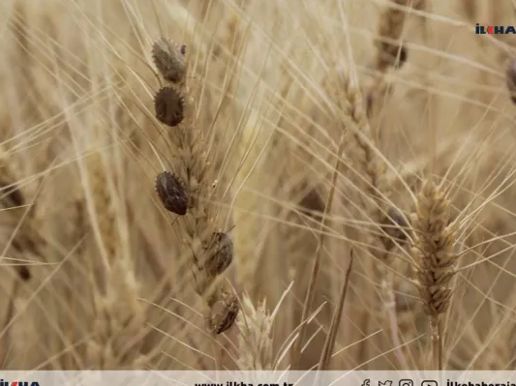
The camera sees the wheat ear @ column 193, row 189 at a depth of 18.9 centimeters.
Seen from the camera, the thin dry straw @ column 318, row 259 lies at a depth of 20.9 centimeters.
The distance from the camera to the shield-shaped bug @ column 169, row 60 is 18.1 centimeters.
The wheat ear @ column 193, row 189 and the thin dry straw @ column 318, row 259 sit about 4.1 centimeters from each other.
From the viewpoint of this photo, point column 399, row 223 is 20.5 centimeters away.
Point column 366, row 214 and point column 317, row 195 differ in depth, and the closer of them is point column 366, row 214.
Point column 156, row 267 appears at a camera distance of 26.3 centimeters.
